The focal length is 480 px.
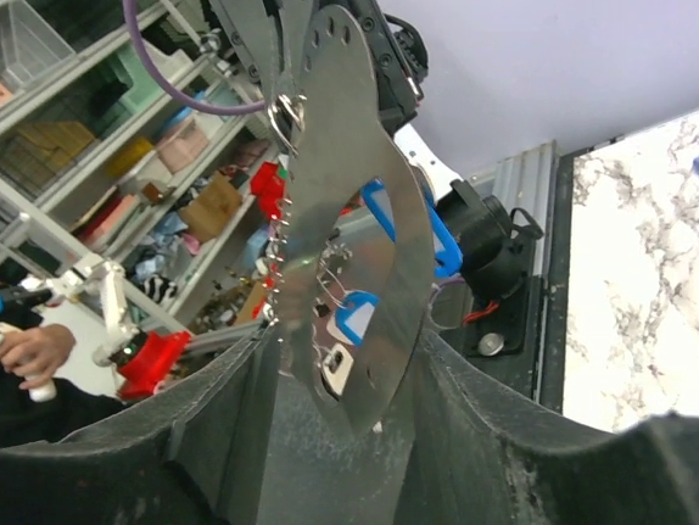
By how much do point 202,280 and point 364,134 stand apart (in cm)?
229.8

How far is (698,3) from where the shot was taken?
554 mm

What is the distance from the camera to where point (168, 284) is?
2.08 meters

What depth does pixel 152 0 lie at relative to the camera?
8.124 ft

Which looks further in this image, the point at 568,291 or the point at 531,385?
the point at 568,291

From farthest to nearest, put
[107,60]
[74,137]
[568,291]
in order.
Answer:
[107,60] > [74,137] > [568,291]

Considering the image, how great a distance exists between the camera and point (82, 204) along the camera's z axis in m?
1.97

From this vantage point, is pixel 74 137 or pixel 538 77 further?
pixel 74 137

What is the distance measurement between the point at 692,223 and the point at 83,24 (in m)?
2.60

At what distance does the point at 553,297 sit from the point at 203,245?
2038mm

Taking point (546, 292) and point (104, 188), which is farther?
point (104, 188)

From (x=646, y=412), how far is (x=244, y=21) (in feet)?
1.31

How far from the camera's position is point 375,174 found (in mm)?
119

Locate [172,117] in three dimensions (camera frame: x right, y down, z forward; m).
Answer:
(-0.920, -0.752, 2.511)

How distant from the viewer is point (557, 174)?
0.68 meters

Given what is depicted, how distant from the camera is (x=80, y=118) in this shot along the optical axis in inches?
84.12

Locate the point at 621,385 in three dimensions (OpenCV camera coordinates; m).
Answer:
(0.236, 0.107, 0.403)

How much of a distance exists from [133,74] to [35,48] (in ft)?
1.43

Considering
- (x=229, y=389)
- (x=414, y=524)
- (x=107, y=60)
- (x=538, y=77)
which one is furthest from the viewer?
(x=107, y=60)

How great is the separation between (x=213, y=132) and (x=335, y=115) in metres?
2.60

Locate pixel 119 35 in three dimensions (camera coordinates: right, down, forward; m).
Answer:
(-1.062, -1.048, 2.240)

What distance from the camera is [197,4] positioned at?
261.1cm

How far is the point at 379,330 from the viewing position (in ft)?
0.41
